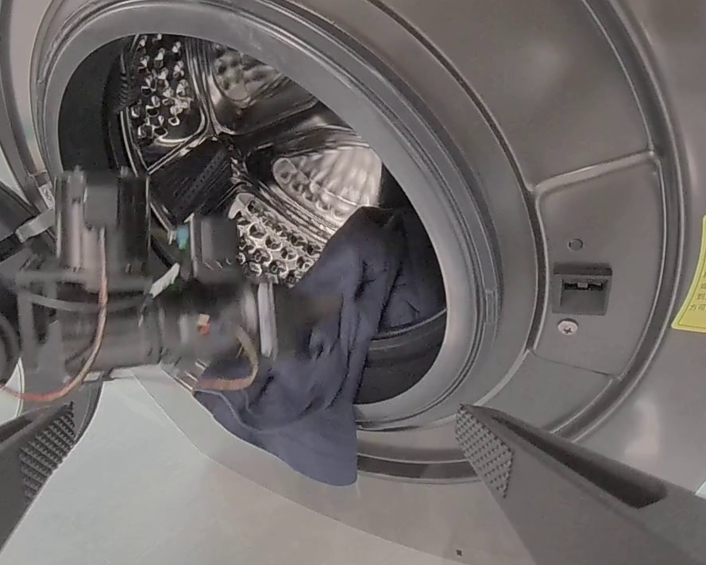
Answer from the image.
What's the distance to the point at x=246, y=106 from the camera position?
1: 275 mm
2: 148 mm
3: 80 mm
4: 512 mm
4
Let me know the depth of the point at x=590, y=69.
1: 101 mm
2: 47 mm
1
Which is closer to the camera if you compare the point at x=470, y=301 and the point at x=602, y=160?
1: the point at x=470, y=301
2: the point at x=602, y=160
2
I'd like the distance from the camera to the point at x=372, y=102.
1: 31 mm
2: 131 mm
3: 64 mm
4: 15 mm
2
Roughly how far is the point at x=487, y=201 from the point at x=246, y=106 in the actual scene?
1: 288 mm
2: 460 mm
2
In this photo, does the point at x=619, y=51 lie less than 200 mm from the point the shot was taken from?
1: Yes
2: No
1
